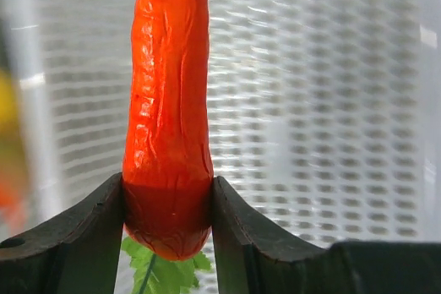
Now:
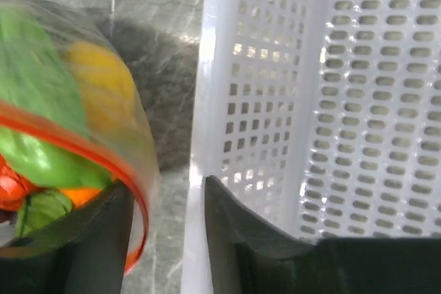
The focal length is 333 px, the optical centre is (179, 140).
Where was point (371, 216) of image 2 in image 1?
hidden
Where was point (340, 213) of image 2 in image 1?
hidden
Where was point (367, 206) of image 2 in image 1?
hidden
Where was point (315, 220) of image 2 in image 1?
hidden
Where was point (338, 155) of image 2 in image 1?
hidden
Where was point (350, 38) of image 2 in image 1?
hidden
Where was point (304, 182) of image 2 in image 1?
hidden
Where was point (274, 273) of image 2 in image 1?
on the gripper
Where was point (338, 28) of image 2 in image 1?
hidden
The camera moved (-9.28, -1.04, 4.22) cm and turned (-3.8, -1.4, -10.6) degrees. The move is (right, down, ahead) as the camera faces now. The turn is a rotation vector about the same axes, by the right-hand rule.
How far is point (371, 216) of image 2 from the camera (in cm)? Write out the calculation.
Same point in image 1: hidden, so can't triangulate
Estimated depth: about 23.0 cm
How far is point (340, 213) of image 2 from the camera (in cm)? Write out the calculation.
Same point in image 1: hidden, so can't triangulate
Estimated depth: about 23.9 cm
